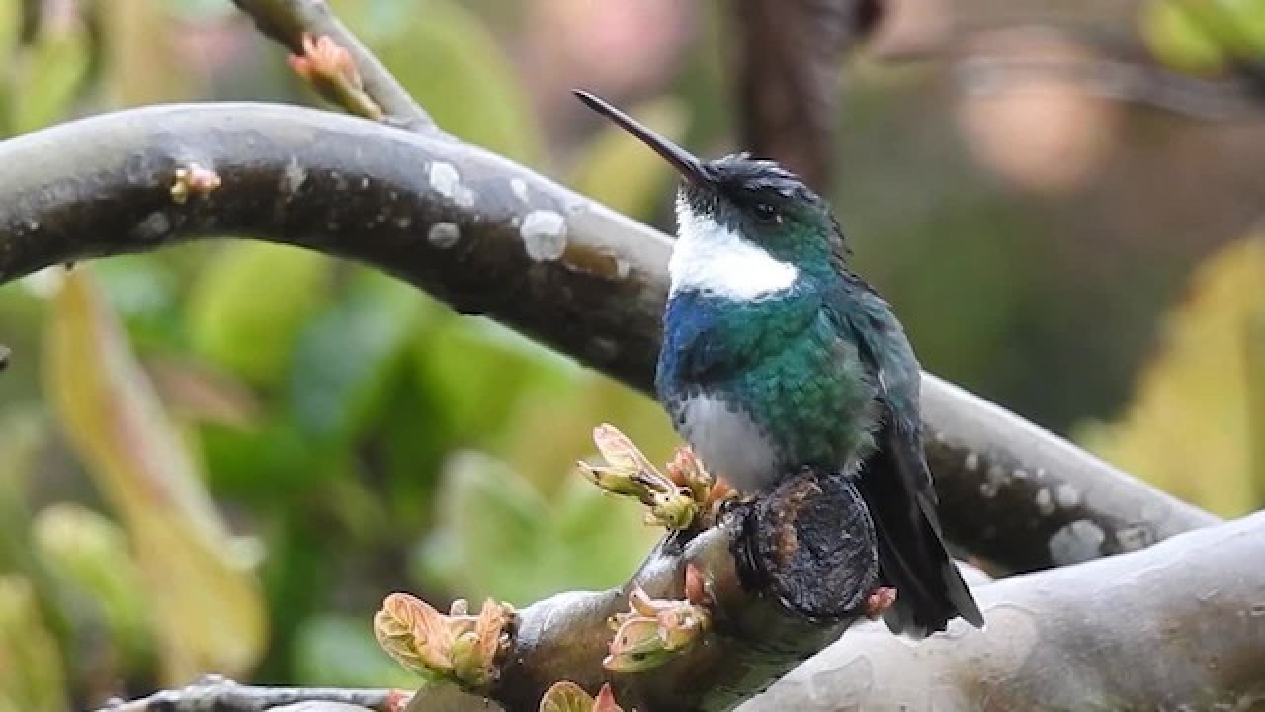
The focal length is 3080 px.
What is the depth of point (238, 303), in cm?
68.1
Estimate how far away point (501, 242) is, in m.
0.480
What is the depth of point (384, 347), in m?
0.679
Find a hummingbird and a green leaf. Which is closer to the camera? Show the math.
Hummingbird: pixel (797, 364), depth ≈ 44.1 cm
Green leaf: pixel (153, 493), depth ≈ 56.8 cm
Depths: 44.1 < 56.8
Closer to the camera: hummingbird
